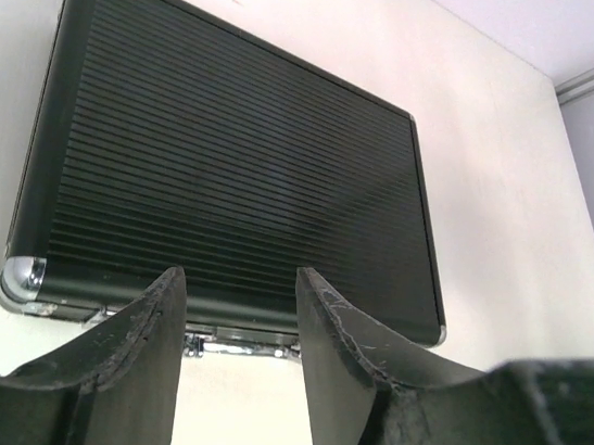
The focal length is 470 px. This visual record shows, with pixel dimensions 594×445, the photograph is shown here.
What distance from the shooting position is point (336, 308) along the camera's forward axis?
0.349 feet

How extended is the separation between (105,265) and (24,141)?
11.6 centimetres

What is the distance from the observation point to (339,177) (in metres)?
0.339

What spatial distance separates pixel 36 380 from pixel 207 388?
251mm

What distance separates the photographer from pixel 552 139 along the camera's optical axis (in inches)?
31.16

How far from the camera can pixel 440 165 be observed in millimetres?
556

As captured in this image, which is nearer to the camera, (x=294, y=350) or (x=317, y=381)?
(x=317, y=381)

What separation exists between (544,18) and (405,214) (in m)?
0.546

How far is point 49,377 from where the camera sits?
63mm

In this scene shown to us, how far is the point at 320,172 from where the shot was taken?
0.329 meters

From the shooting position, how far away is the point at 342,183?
1.115ft

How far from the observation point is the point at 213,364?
30.5cm

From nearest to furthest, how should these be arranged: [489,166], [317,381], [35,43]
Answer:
[317,381]
[35,43]
[489,166]

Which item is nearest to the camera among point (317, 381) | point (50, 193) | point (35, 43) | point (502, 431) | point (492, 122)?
point (502, 431)

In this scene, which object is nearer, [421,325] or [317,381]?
[317,381]

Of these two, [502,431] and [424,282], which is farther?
[424,282]

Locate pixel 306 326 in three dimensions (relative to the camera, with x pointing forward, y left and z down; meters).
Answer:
(0.116, -0.002, 0.026)

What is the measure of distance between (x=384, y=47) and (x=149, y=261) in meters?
0.435

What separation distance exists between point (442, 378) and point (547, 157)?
789 mm

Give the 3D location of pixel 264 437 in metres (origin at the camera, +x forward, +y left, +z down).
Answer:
(0.312, 0.023, 0.145)

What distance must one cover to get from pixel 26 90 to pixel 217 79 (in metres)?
0.122

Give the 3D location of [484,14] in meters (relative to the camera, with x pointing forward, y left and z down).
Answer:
(0.716, -0.273, -0.306)

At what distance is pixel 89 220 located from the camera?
8.46 inches
